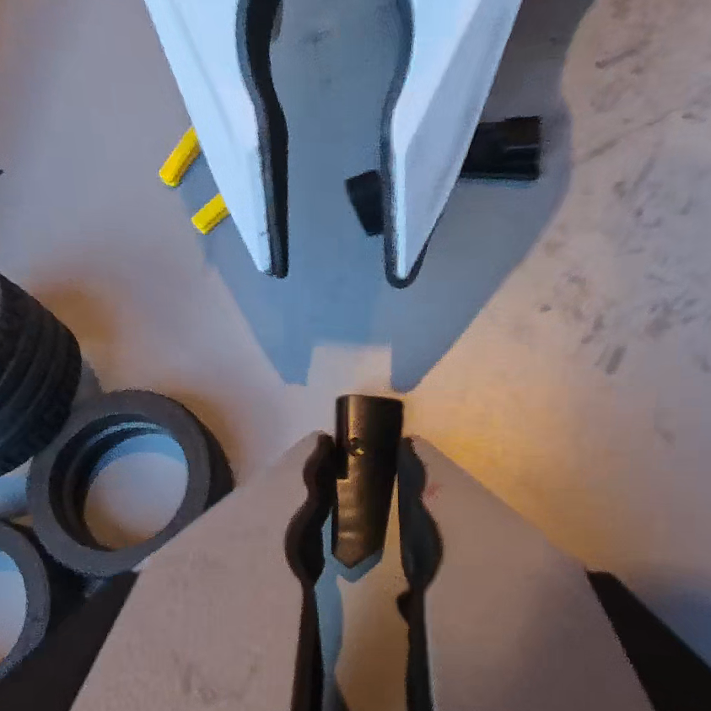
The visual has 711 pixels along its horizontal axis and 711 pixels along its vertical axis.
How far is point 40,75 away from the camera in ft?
0.705

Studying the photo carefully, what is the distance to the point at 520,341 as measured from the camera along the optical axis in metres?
0.162

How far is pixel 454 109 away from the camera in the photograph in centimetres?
12.8

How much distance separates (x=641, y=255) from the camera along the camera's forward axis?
16.7 cm

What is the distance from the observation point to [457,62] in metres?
0.125
